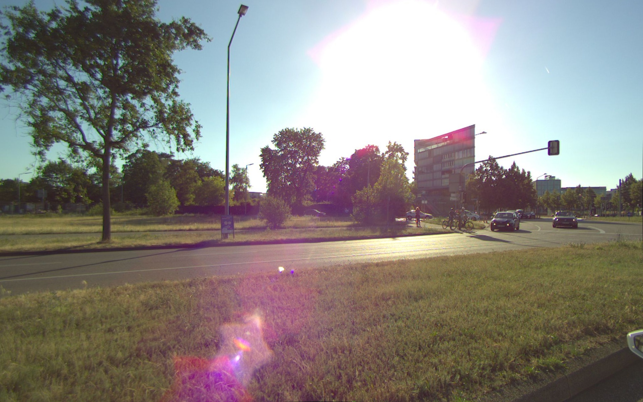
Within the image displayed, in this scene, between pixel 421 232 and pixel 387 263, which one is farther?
pixel 421 232

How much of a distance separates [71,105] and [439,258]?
1726cm

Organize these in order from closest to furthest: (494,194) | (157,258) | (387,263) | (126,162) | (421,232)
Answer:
(387,263) → (157,258) → (421,232) → (494,194) → (126,162)

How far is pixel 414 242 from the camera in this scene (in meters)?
14.3

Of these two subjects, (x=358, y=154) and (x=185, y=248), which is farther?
(x=358, y=154)

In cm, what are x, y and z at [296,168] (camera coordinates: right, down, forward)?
(-632, -758, 7466)

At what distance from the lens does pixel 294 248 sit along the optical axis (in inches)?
490

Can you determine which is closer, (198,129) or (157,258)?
(157,258)

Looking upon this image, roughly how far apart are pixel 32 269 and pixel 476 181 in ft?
248

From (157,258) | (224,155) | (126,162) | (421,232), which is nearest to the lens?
(157,258)

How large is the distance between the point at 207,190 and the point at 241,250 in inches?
2604

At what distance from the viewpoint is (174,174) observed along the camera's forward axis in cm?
7409

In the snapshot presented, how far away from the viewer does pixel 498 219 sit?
2699cm

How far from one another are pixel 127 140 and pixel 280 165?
6059cm

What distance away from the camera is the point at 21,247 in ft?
38.7

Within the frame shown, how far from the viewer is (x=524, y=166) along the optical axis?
253 feet

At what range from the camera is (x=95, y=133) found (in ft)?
49.9

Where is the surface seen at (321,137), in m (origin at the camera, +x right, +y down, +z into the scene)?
(-0.53, -14.76, 76.46)

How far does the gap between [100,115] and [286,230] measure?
10.5m

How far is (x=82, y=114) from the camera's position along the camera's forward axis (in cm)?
1390

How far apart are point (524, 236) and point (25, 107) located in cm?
2452

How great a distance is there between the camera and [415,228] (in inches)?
888

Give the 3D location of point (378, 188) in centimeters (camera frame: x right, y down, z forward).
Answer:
(650, -173, 3910)
